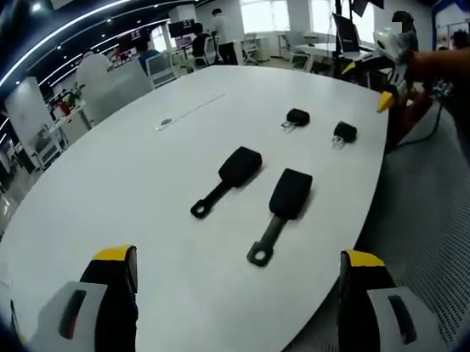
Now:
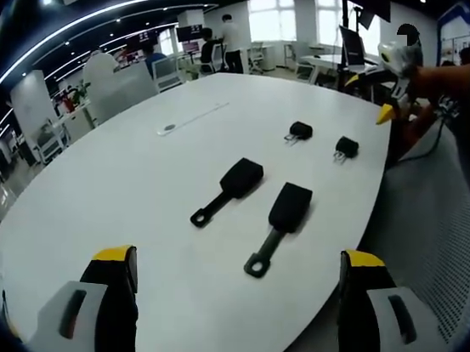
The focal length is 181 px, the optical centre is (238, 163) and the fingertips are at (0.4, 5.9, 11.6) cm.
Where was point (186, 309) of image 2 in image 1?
[189, 303]
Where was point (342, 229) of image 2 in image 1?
[343, 214]
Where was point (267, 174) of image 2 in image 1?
[265, 162]
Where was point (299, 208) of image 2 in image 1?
[300, 194]
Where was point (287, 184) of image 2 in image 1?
[287, 171]
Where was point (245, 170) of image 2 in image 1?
[243, 159]
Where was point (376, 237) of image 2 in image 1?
[377, 222]
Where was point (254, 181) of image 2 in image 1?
[253, 169]
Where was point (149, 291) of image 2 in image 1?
[148, 290]
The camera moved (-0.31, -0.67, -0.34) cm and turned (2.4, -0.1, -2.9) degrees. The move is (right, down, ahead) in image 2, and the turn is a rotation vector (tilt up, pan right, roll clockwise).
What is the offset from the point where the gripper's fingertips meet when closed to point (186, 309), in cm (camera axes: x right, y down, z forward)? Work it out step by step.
Match in image 1: (189, 303)
Lens distortion: too large to triangulate
Depth ~ 17.4 cm
Right of the camera ~ -6.9 cm
Down from the camera ~ 19.3 cm
Offset = (right, down, depth) - fingertips = (-6.9, 19.3, 17.4) - (0.4, 5.9, 11.6) = (-7.3, 13.4, 5.8) cm
If I closed now, would that point be between the fingertips? no
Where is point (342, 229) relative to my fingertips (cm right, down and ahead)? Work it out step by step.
Match in image 1: (343, 214)
Lens distortion: too large to triangulate
Depth ~ 23.9 cm
Right of the camera ~ 16.4 cm
Down from the camera ~ 10.4 cm
Offset = (right, down, depth) - fingertips = (16.4, 10.4, 23.9) - (0.4, 5.9, 11.6) = (16.0, 4.5, 12.3) cm
If I closed now, would that point be between the fingertips? no
